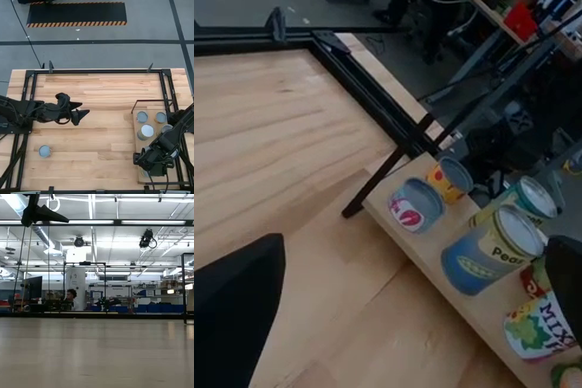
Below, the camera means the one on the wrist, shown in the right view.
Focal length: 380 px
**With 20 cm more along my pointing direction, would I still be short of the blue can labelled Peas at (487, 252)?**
yes

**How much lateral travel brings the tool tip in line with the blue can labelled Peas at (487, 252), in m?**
Estimate: 0.098 m right.

